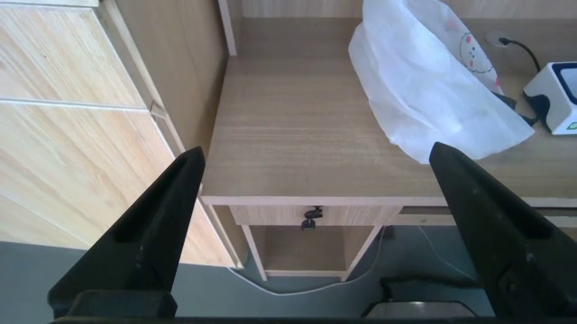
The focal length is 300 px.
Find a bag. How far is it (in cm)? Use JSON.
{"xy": [424, 67], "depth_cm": 42.5}
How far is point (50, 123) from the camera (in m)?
0.416
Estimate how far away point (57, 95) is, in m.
0.366
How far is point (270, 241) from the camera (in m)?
0.978
